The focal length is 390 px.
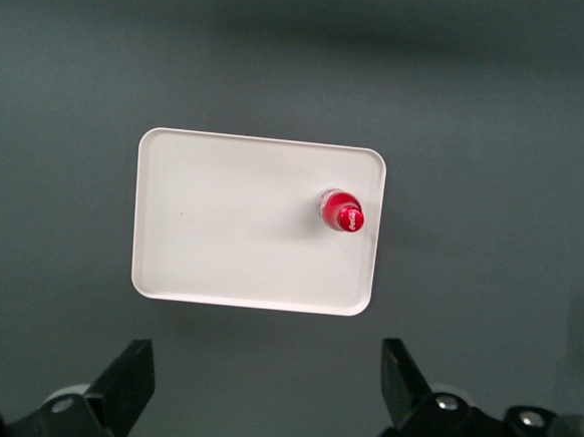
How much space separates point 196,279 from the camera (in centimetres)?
60.3

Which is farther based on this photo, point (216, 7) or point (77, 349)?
point (77, 349)

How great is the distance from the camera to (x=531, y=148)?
1.974 ft

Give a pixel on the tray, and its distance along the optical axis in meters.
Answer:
(233,224), 0.595 meters

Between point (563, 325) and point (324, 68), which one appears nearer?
point (324, 68)

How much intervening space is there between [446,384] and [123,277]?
21.58 inches

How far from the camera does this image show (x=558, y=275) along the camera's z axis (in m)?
0.627

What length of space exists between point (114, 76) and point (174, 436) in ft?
1.885

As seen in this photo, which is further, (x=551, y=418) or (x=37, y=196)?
(x=37, y=196)

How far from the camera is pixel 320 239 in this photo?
604mm

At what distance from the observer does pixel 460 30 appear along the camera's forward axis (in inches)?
22.66

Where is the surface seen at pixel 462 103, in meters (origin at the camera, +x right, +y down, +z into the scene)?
(0.260, -0.176, 0.589)

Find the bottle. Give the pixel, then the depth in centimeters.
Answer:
(342,211), 46.0 centimeters

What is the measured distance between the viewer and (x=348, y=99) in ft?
1.904

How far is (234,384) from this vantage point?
2.046ft

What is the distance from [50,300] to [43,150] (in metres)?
0.230

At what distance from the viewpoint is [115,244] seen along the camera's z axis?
23.17 inches

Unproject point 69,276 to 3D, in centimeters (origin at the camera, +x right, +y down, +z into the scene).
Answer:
(-34.4, 8.9, 59.1)

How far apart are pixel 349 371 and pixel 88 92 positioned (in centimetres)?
59.1
